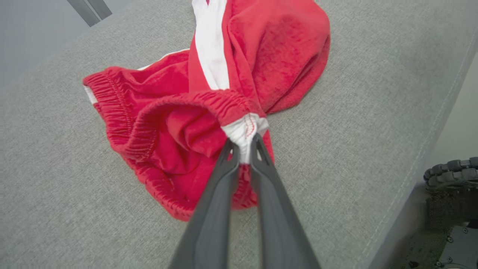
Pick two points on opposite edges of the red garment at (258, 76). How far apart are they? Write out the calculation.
Physical size ≈ 19.4 cm
Edges: (132, 168), (328, 26)
Size in the image = sqrt((328 - 132)^2 + (168 - 26)^2) = 242 px
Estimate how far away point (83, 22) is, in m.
0.510
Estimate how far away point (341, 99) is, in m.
0.170
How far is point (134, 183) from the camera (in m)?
0.148
